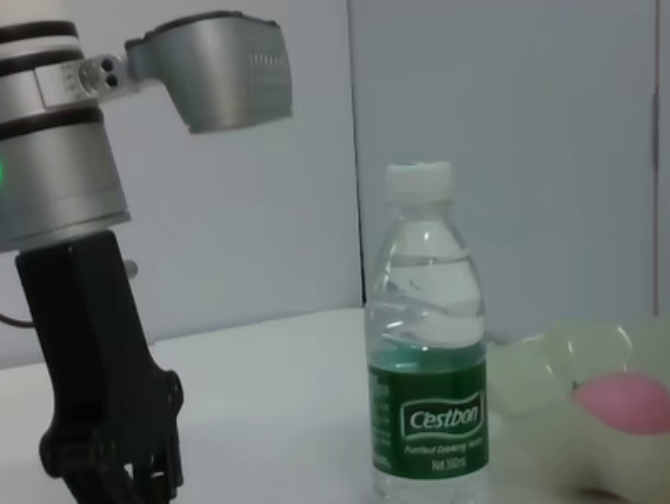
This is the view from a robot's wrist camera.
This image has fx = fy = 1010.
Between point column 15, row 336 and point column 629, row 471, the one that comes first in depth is point column 629, row 471.
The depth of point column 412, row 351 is 18.5 in.
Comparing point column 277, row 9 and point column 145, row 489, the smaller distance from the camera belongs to point column 145, row 489.
